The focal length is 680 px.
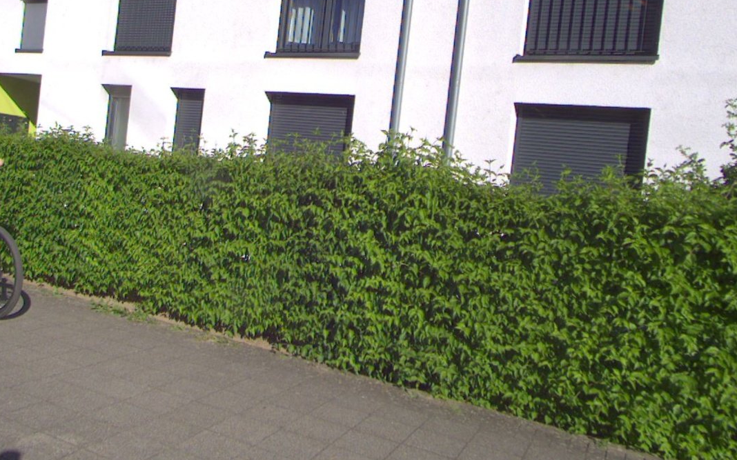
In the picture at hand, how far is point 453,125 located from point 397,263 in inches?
147

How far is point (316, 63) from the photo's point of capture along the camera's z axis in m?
9.23

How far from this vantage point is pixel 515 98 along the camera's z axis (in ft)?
26.9

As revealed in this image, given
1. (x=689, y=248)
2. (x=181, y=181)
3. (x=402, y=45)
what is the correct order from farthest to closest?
(x=402, y=45)
(x=181, y=181)
(x=689, y=248)

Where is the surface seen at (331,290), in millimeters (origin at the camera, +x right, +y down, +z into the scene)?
(-293, 437, 5203)

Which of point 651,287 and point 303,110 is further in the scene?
point 303,110

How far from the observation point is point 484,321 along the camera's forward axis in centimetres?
474

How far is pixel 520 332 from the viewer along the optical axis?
4.61m

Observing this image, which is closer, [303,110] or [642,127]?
[642,127]

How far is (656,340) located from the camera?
4.35 metres

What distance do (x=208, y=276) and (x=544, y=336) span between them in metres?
2.79

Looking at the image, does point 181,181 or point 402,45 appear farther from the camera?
point 402,45

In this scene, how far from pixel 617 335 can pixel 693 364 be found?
438 millimetres

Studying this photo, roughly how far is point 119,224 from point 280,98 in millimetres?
4119

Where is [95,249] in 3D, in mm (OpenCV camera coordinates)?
(-2625, 184, 6310)

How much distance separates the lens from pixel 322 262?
524cm

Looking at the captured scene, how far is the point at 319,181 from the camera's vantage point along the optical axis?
5.24 metres

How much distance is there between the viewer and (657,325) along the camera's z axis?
431 centimetres

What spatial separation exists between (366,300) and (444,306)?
563mm

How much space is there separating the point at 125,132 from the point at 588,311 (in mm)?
8942

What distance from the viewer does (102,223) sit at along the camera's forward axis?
6.19 meters

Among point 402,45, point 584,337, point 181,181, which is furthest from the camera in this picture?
point 402,45

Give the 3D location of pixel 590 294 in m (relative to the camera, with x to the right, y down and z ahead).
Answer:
(1.35, 0.37, 4.44)
